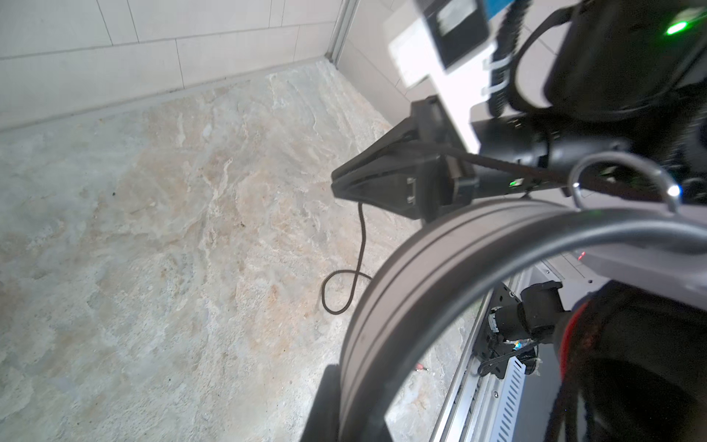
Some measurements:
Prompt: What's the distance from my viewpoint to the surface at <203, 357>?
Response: roughly 0.317m

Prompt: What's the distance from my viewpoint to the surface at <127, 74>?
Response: roughly 0.422m

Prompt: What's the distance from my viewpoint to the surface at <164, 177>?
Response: roughly 0.397m

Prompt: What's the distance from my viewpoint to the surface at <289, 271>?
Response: roughly 0.409m

